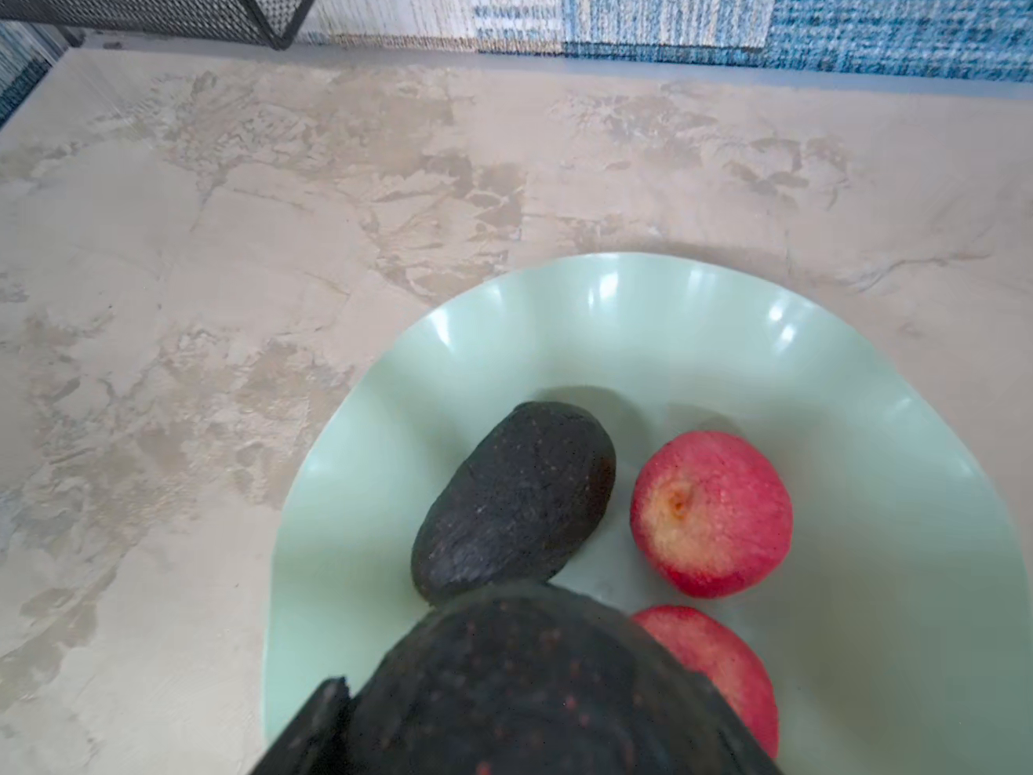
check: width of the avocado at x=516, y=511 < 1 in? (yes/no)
No
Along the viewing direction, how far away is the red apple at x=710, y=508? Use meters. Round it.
0.18 m
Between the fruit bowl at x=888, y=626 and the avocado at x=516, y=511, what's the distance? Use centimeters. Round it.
12 cm
